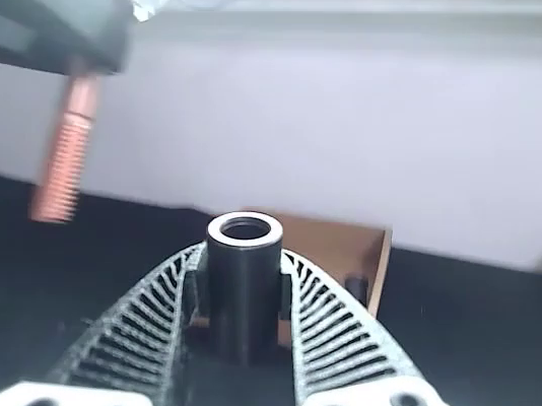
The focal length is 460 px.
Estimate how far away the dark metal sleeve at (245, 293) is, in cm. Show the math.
Actual span ≈ 4.2 cm
Edge pixels: (245, 212), (245, 363)
Apparent span = 363 − 212 = 151 px
Depth = focal length × actual span ÷ apparent span = 460 × 4.2 ÷ 151 = 12.8 cm
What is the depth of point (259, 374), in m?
0.334
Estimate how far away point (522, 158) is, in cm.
41.3
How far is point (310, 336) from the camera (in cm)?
9.7
